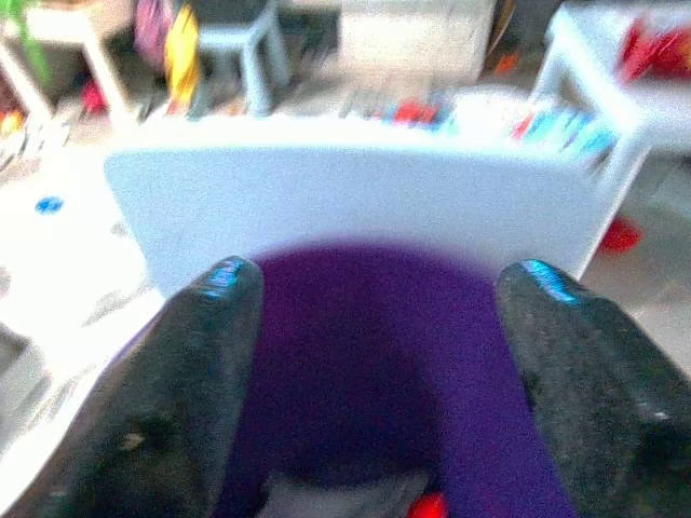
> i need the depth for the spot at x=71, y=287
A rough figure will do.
42 in
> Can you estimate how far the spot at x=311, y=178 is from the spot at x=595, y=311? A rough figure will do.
10 in
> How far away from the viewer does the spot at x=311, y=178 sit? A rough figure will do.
12 in
